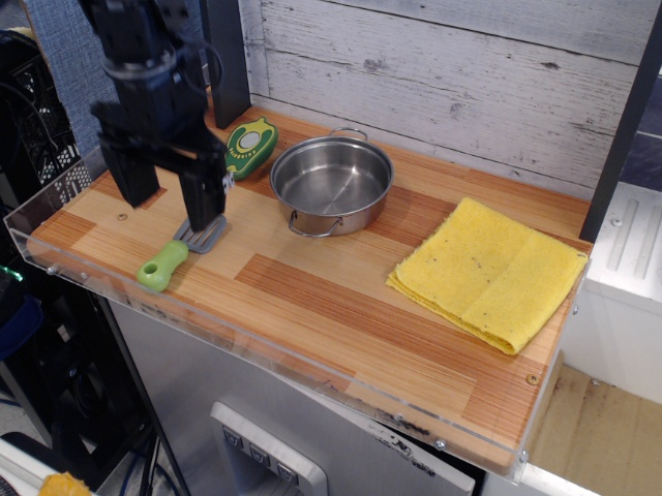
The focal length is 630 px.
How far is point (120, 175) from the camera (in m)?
0.407
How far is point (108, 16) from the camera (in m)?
0.324
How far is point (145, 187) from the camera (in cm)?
43.0
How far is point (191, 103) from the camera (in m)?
0.381
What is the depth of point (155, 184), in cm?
43.8
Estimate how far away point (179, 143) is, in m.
0.367
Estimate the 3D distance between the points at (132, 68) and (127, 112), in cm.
3.4
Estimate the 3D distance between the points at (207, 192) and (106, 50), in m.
0.096
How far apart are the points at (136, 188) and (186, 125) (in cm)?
6.9
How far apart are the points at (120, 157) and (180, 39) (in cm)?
8.5
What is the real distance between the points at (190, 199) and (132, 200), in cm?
6.4
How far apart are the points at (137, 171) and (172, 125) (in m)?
0.061
